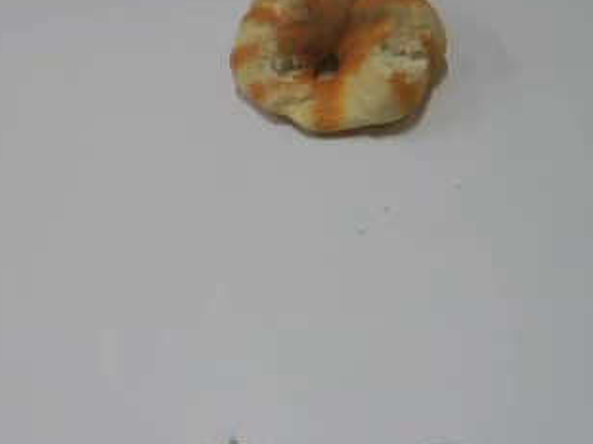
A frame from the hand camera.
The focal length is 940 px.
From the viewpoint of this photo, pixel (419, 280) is 38.3 cm away.
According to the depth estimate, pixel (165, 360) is 36.4 cm from the camera.
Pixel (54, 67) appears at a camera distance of 47.6 cm.
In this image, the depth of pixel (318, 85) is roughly 43.1 cm.
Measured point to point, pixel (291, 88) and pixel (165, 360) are 14.3 cm apart.
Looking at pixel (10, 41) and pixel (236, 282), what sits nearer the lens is pixel (236, 282).
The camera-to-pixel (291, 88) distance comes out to 43.3 cm.
